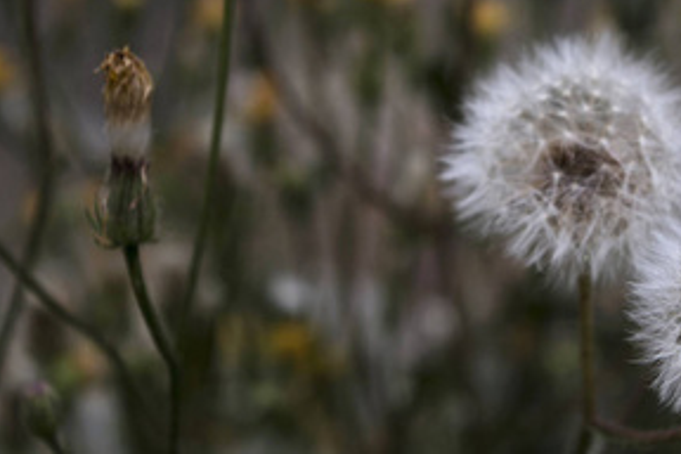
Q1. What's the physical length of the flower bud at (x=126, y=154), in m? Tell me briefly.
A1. The actual length of the flower bud at (x=126, y=154) is close to 0.028 m.

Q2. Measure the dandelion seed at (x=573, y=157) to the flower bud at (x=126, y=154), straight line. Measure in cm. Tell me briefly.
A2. From the dandelion seed at (x=573, y=157) to the flower bud at (x=126, y=154) it is 6.7 cm.

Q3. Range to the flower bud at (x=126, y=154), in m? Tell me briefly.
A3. The flower bud at (x=126, y=154) sits 0.260 m from the camera.

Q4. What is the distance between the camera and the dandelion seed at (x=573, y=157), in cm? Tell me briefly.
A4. From where the picture was taken, the dandelion seed at (x=573, y=157) is about 28.0 cm away.

